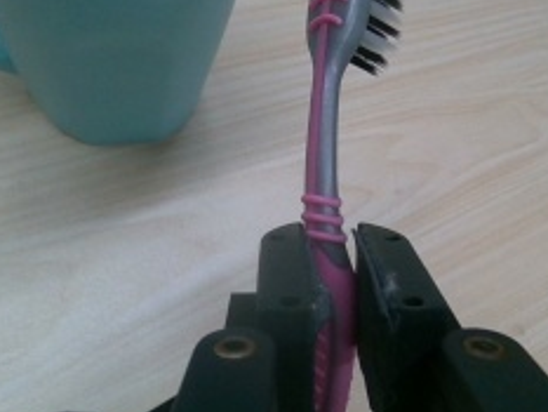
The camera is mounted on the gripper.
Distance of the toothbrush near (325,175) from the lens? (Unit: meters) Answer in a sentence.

The camera sees the toothbrush near (325,175) at a depth of 0.106 m.

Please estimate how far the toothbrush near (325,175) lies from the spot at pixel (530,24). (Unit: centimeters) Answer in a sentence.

The toothbrush near (325,175) and the spot at pixel (530,24) are 27.5 cm apart.

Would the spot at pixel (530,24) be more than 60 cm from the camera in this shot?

no

